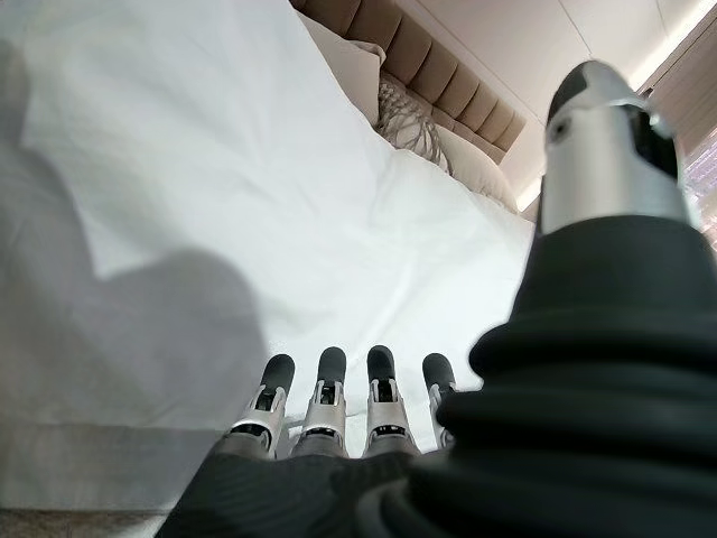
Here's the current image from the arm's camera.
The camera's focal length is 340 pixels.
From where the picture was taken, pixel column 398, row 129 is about 1.18m away.
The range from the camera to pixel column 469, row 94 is 1.61m.
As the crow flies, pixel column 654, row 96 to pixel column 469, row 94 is 1.14m.
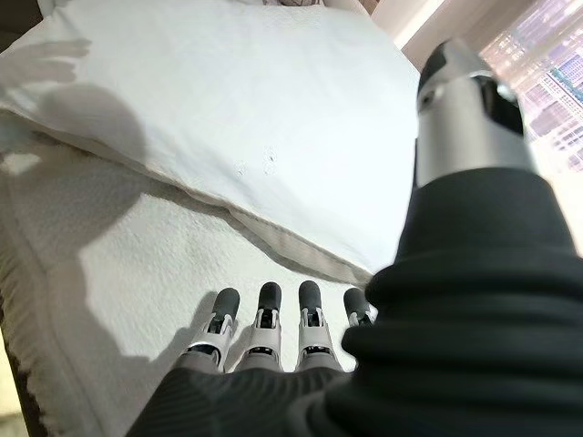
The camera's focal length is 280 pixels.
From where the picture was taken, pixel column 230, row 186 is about 0.32m away.
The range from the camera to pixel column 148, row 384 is 0.26m.
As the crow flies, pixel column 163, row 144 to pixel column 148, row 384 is 0.24m.
